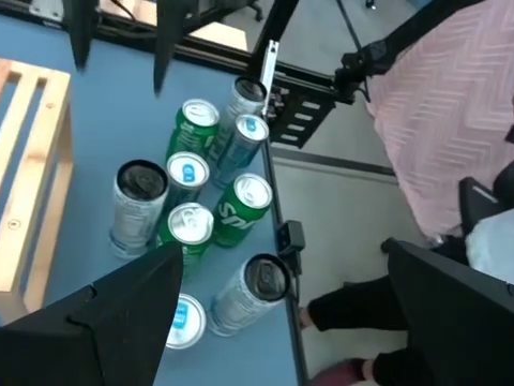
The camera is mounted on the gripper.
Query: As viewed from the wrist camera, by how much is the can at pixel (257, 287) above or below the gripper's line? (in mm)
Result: 159 millimeters down
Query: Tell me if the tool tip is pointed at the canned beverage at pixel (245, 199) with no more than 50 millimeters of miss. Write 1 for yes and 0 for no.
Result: 0
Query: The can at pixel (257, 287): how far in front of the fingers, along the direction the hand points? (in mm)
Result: 213 millimeters
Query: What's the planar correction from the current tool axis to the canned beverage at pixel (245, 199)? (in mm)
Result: 24 millimeters to the left; 106 millimeters down
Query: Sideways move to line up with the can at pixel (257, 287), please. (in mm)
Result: 9 millimeters to the left
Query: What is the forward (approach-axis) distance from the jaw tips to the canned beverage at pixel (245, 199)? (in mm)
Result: 333 millimeters
